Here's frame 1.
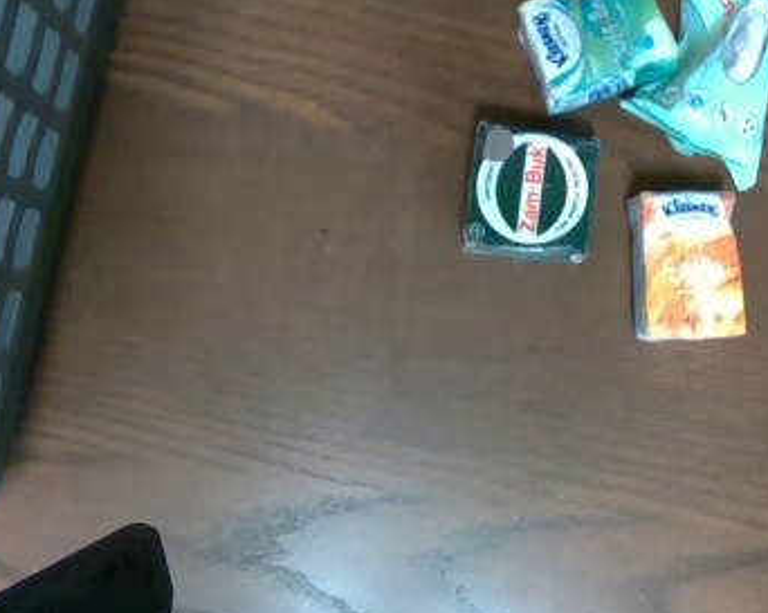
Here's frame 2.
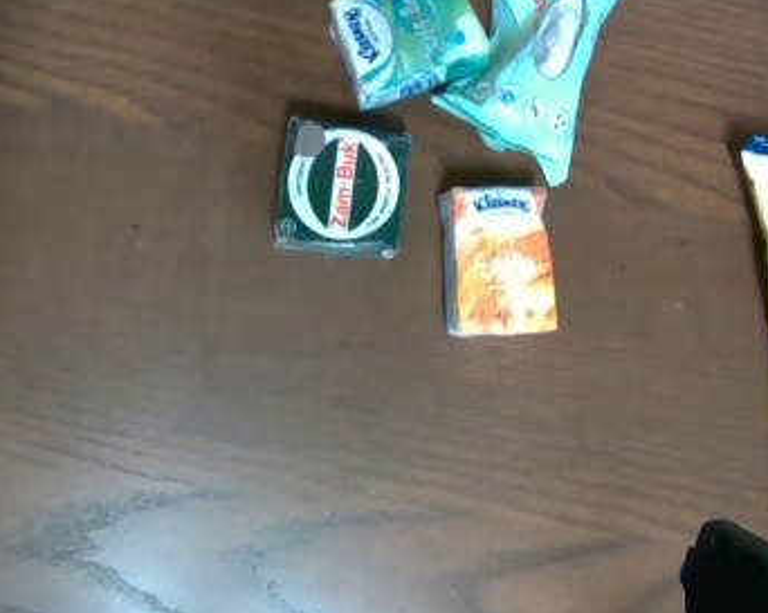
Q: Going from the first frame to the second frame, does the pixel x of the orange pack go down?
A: yes
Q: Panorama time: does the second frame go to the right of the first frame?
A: yes
